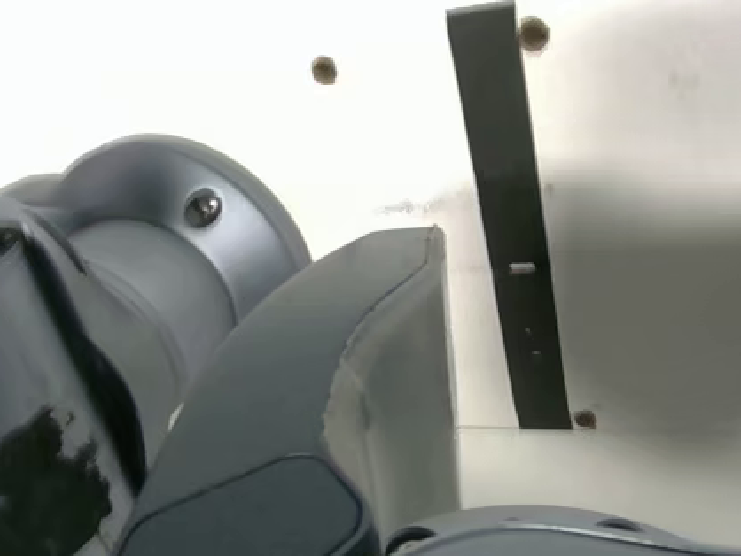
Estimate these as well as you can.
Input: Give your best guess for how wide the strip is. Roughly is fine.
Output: 2 cm
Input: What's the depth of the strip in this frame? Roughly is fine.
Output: 22 cm
